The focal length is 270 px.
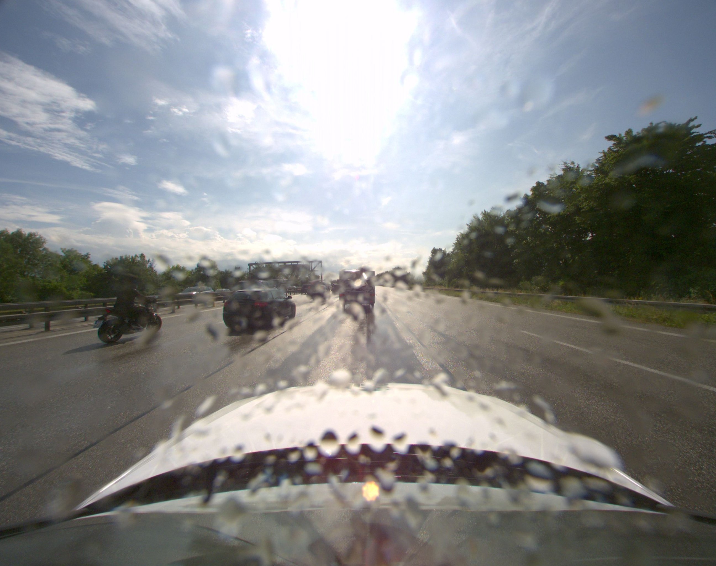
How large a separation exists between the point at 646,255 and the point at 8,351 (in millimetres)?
23370

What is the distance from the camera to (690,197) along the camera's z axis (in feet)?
36.3

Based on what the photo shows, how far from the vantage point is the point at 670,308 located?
30.5ft

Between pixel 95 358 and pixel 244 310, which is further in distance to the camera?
pixel 244 310

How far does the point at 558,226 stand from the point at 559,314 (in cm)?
947

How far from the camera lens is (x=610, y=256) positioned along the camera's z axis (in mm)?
15578

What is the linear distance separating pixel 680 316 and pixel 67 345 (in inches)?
722

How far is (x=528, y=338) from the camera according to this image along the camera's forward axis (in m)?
7.07

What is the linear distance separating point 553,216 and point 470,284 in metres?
18.1

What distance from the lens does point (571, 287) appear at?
1760cm

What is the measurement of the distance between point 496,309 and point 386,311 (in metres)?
6.05

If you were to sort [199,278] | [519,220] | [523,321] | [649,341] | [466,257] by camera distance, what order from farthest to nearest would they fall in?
[199,278] > [466,257] > [519,220] > [523,321] > [649,341]

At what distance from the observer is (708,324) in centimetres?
799

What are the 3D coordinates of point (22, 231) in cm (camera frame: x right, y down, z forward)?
(-4107, -594, 3233)

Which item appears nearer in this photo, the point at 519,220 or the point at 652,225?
the point at 652,225

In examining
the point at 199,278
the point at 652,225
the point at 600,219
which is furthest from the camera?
the point at 199,278

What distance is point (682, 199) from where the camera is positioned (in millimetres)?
11125

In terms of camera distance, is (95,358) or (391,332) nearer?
(95,358)

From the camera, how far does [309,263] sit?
7539 cm

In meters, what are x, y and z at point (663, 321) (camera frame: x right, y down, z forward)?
(10.44, 1.36, 9.30)

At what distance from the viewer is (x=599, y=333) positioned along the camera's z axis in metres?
7.54

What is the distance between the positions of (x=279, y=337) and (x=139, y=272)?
4535 cm

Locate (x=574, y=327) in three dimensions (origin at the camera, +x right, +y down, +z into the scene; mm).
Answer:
(6986, 1488, 8862)
